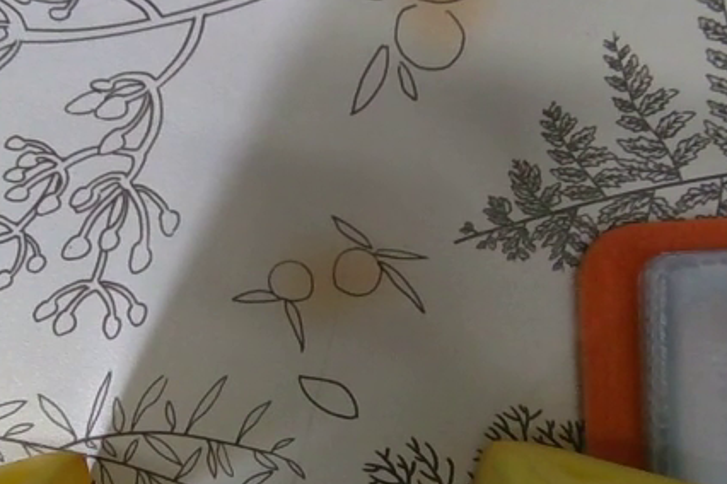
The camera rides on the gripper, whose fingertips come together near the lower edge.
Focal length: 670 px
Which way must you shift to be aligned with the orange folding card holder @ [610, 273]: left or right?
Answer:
Right.
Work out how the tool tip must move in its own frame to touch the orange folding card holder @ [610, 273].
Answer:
Right 42mm, then up 28mm, then forward 8mm.
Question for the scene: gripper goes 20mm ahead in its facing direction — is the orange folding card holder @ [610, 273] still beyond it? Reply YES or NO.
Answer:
NO.
